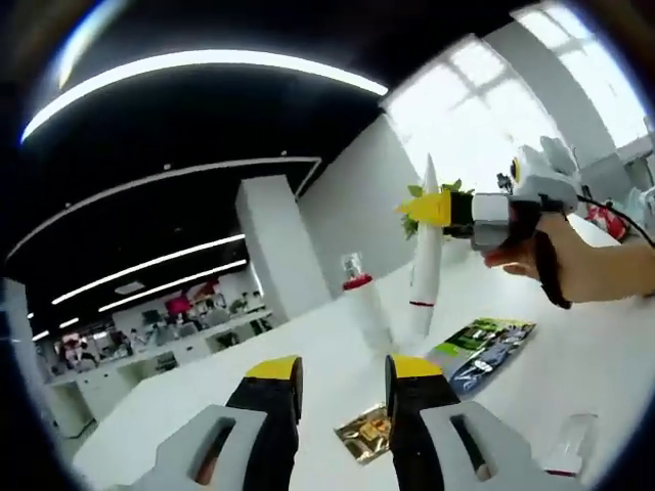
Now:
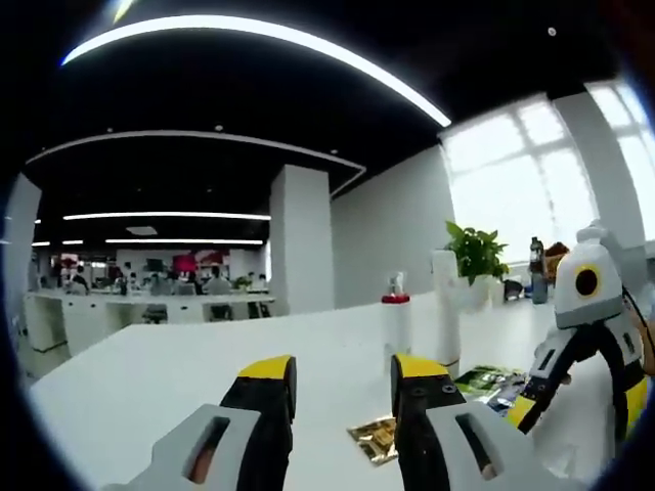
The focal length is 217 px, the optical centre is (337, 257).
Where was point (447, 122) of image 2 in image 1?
[384, 90]
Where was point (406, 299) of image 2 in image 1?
[368, 279]
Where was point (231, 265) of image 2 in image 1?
[224, 292]
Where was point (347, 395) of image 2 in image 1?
[336, 391]
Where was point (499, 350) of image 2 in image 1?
[489, 301]
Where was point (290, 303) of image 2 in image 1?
[286, 311]
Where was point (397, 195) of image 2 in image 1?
[358, 175]
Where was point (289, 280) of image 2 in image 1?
[279, 289]
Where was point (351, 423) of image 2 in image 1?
[339, 421]
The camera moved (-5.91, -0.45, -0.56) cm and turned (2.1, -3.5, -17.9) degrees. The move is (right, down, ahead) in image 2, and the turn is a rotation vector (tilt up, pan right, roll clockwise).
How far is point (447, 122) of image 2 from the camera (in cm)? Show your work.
In image 1: (384, 90)
Lens distortion: too large to triangulate
Estimated depth ≈ 188.7 cm
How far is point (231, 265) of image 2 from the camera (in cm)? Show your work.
In image 1: (224, 292)
Lens distortion: too large to triangulate
Estimated depth ≈ 448.0 cm
